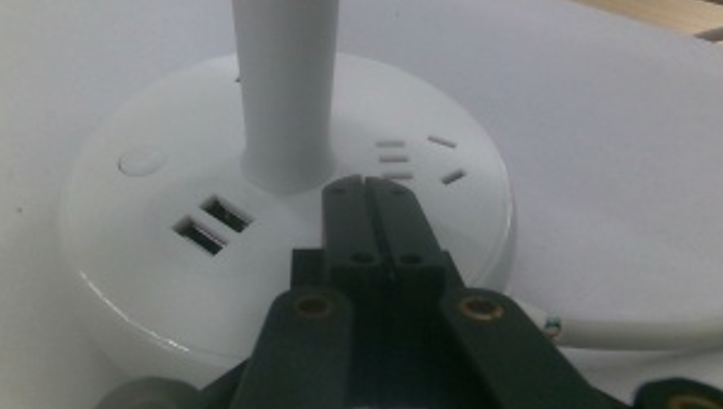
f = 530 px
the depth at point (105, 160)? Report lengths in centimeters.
About 12.9 cm.

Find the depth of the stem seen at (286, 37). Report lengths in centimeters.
Its depth is about 9.8 cm.

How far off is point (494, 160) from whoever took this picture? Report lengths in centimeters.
Somewhere near 14.1 cm.

